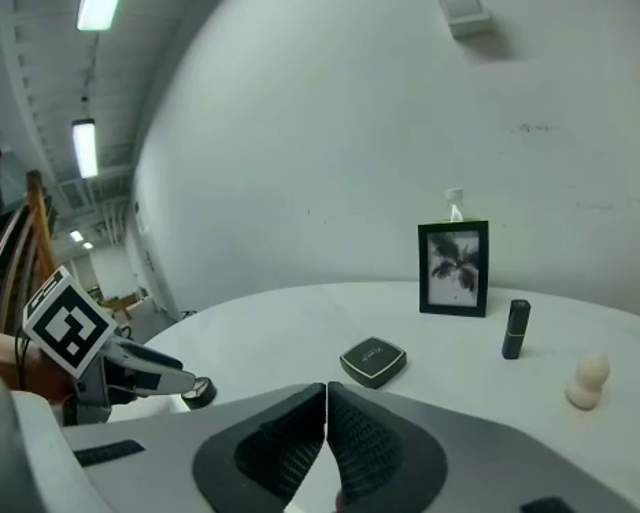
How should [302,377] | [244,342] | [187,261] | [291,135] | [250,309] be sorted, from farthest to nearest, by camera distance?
1. [187,261]
2. [291,135]
3. [250,309]
4. [244,342]
5. [302,377]

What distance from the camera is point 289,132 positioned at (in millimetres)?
607

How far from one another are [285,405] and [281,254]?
71.1cm

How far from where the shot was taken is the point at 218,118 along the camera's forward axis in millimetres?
817

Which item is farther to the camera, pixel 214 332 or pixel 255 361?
pixel 214 332

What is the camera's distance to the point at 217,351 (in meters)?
0.355

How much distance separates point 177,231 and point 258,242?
3.670ft

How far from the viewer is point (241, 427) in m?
0.058

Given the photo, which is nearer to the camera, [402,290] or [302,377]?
[302,377]

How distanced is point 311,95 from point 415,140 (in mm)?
331

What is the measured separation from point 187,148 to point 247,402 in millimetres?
1451

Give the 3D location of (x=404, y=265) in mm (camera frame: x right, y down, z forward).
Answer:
(211, 20, 491)

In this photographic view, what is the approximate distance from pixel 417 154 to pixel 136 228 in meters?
4.255

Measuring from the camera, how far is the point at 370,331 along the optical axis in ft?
1.064

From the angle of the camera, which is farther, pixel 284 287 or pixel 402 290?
pixel 284 287

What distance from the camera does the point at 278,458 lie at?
0.060 meters

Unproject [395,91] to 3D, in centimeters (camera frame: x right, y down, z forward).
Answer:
(16.6, -38.1, 39.7)

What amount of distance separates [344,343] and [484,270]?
25.2 centimetres

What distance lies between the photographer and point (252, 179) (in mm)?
769

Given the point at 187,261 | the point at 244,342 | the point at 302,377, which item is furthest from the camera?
the point at 187,261

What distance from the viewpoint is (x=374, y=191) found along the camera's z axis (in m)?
0.498

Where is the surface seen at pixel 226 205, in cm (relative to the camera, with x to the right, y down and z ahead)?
(-43.6, -24.6, 93.0)

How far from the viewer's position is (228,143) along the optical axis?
812 millimetres
